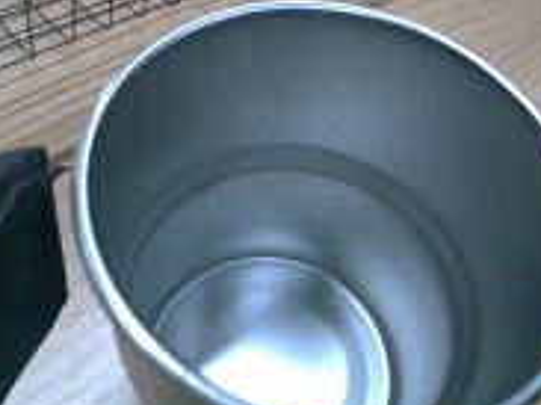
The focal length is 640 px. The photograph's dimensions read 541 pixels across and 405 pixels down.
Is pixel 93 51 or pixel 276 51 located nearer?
pixel 276 51

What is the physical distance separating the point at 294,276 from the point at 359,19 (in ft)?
0.228

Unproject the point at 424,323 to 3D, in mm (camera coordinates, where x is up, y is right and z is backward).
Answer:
(-27, 34, -142)

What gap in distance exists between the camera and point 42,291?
90 millimetres

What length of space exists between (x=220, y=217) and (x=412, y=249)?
4.5 cm

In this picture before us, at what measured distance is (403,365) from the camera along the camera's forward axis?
0.484 feet

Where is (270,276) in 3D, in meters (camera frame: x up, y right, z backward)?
(-0.019, 0.000, -0.163)

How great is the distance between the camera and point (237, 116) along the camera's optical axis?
0.132m

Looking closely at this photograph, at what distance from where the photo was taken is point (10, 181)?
8.5 centimetres

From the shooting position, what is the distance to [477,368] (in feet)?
0.384

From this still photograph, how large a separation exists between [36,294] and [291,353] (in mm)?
81

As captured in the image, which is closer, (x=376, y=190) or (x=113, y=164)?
(x=113, y=164)

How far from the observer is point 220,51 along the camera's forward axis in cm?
11.7

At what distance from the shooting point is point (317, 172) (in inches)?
5.73

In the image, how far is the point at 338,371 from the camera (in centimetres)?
15.5

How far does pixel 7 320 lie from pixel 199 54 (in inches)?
2.21

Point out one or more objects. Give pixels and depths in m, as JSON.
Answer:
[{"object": "cup", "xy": [335, 261], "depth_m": 0.158}]

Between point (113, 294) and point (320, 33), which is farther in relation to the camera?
point (320, 33)
